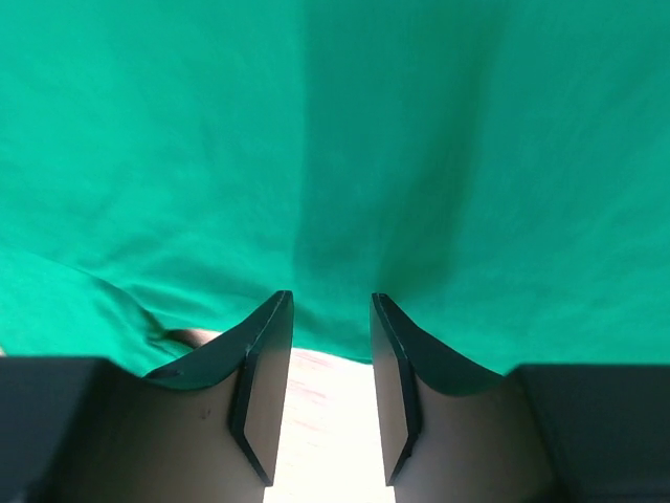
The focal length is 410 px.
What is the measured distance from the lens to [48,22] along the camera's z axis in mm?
126

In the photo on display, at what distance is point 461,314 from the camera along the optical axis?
14.4cm

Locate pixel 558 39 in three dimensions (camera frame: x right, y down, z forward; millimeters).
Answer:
(50, -48, 92)

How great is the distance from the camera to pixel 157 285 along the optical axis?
184 millimetres

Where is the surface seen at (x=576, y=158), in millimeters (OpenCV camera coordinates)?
(62, -24, 105)

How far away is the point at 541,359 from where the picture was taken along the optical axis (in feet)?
0.476

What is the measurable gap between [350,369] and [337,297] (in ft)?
0.143

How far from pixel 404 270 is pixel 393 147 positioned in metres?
0.044

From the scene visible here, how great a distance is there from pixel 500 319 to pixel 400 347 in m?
0.063

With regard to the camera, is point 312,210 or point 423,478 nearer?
point 423,478

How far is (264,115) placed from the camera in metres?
0.123

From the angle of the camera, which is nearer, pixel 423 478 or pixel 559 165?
pixel 423 478

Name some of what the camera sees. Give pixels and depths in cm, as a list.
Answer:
- green hem [313, 126]: 12.0 cm

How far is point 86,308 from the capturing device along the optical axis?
0.211 m

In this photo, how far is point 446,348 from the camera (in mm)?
93

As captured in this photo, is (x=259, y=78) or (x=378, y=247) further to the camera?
(x=378, y=247)

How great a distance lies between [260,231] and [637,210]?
115mm

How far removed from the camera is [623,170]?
10.3 cm
